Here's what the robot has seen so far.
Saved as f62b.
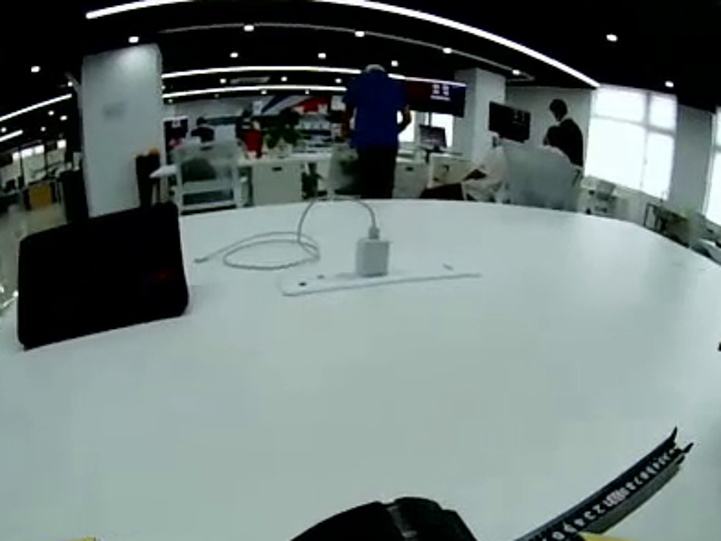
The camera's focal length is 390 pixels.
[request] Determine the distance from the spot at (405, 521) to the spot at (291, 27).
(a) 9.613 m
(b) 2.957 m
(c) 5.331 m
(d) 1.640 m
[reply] (c)
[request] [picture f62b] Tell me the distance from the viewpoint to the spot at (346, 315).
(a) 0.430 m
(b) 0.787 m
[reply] (a)
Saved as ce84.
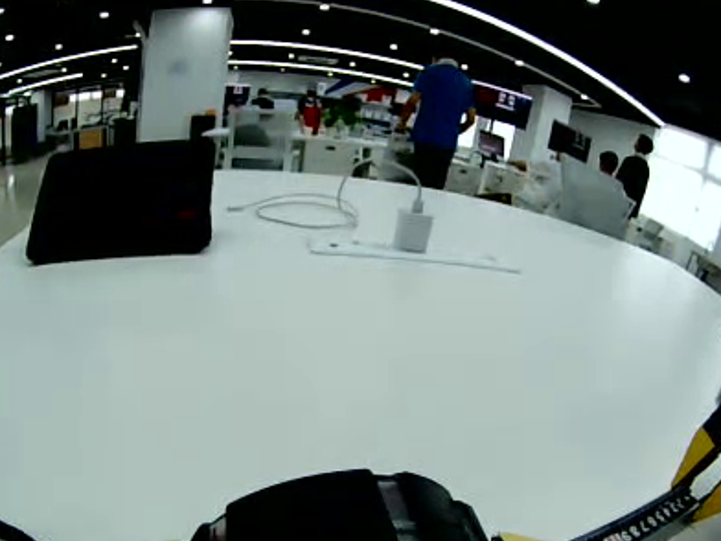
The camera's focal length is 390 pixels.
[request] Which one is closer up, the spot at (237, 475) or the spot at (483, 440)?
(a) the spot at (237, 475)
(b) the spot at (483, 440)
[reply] (a)
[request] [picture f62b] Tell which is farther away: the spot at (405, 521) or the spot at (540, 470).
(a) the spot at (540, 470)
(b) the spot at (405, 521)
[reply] (a)
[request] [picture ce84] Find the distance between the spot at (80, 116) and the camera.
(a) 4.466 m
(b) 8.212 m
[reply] (a)
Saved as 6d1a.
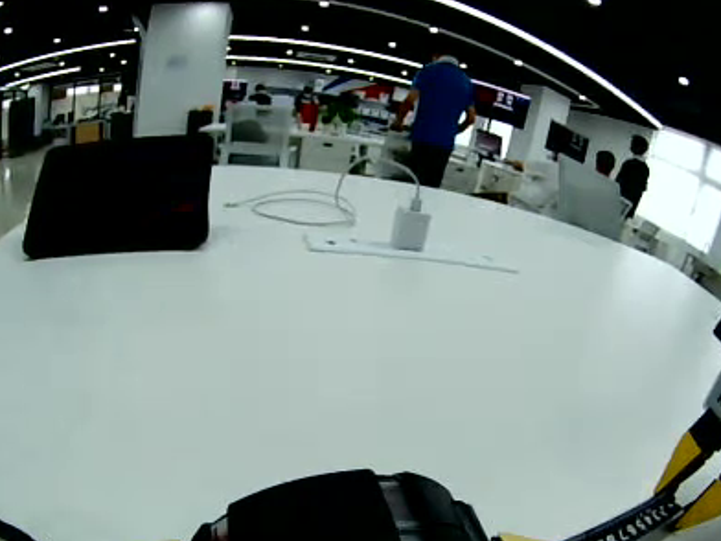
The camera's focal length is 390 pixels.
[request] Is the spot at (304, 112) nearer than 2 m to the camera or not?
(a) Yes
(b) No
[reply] (b)
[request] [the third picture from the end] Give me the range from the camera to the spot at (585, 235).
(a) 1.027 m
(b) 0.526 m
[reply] (a)
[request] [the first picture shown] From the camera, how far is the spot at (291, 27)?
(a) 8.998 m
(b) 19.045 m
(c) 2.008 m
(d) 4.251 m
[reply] (d)
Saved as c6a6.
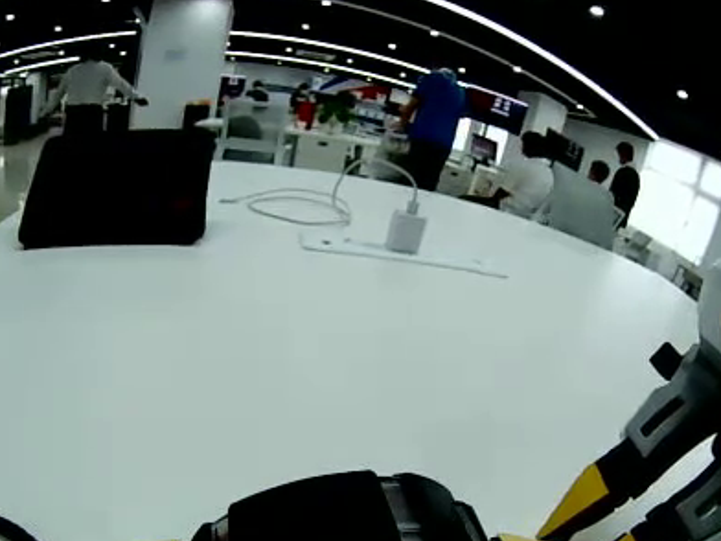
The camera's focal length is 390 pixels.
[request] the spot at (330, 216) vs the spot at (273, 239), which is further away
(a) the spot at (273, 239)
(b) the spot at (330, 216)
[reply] (b)
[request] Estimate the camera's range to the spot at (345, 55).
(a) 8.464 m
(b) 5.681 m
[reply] (b)
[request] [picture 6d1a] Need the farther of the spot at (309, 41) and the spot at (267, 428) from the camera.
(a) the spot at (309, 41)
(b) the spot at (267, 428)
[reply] (a)
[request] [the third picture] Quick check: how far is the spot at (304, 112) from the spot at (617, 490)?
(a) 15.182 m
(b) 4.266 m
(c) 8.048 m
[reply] (b)
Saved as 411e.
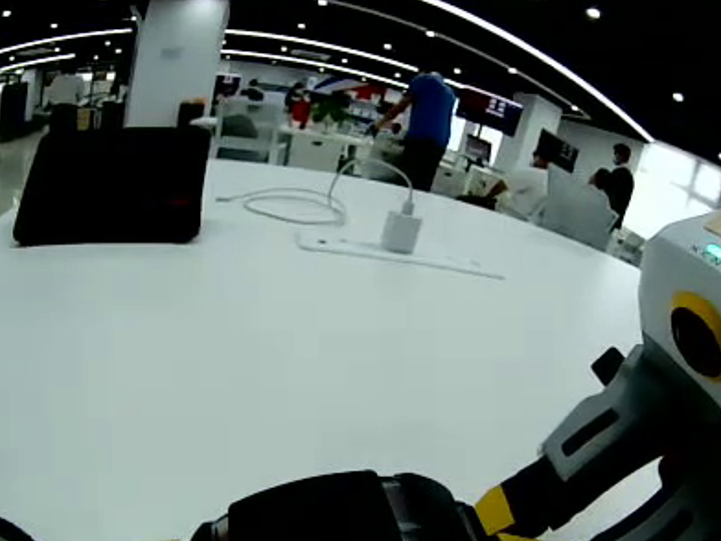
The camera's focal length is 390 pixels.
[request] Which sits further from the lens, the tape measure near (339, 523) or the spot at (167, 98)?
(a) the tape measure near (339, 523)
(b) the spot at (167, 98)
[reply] (b)
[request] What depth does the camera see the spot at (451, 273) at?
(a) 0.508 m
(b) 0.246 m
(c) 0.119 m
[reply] (a)
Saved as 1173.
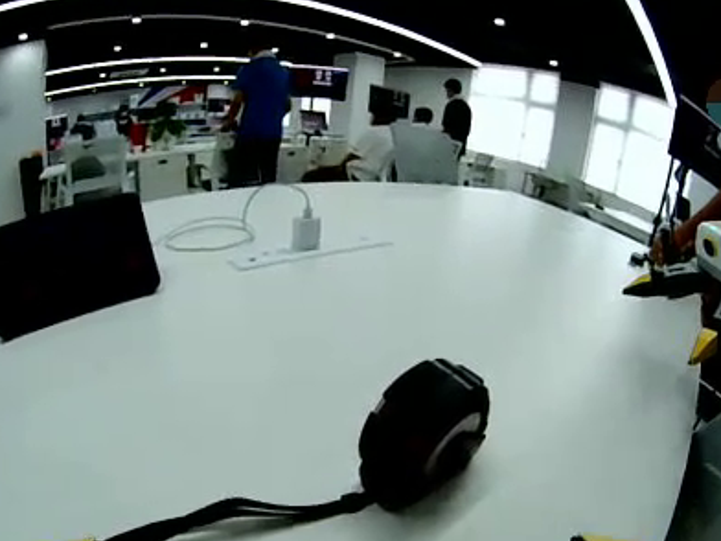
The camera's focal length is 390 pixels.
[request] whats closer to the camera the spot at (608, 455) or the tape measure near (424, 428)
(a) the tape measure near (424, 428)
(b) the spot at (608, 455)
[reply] (a)
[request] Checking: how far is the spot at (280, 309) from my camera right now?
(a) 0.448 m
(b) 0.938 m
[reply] (a)
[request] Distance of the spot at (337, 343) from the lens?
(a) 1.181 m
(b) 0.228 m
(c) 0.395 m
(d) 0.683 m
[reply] (c)
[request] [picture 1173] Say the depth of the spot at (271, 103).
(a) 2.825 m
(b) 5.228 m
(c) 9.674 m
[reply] (a)
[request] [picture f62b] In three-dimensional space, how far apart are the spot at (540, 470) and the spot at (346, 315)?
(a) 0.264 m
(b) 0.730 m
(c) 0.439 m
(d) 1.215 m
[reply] (a)
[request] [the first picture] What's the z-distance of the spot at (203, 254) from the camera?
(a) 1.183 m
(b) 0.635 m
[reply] (b)
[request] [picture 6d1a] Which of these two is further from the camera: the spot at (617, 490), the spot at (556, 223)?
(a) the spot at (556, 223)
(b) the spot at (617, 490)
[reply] (a)
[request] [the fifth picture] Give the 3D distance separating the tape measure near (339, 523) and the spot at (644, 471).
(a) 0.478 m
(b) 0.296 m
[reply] (b)
